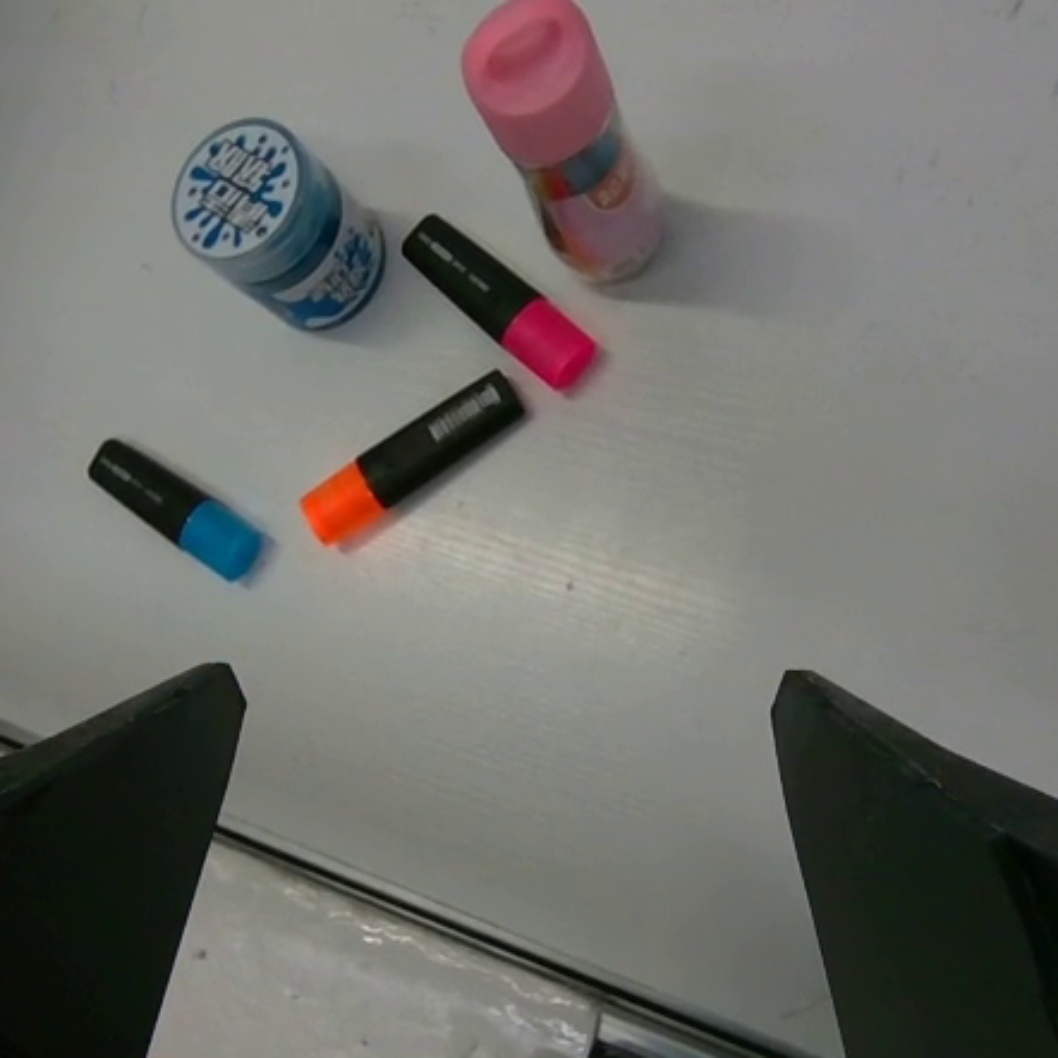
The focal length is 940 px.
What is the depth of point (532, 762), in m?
0.372
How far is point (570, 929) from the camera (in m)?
0.357
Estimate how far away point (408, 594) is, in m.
0.401
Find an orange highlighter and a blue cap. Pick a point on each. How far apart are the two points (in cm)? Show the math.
Orange highlighter: pixel (472, 417), depth: about 39.0 cm
Blue cap: pixel (221, 539), depth: about 41.9 cm
Gap in the image plane: about 12.5 cm
Depth gap = 41.9 - 39.0 = 2.9 cm
Total distance = sqrt(gap in the image plane^2 + depth gap^2) = sqrt(12.5^2 + 2.9^2) = 12.8 cm
